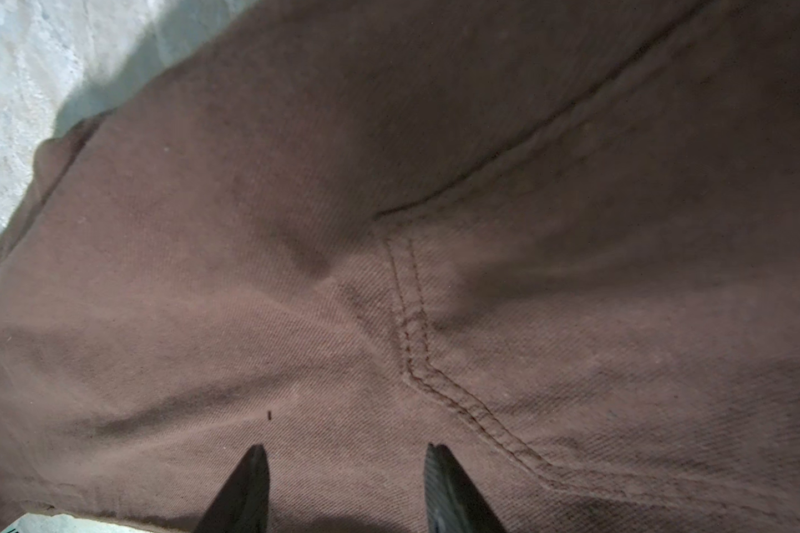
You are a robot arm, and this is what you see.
Prompt: For the fabric at <476, 212>, what's the left/right correction for the gripper?
Response: Right by 34 millimetres.

Prompt: Along the gripper's pointing direction, how far is the fingertip plane from the fabric at <476, 212>?
Response: 26 millimetres.

Prompt: in my own camera frame should I move up or down so I'm pointing straight at the fabric at <476, 212>
Response: Up.

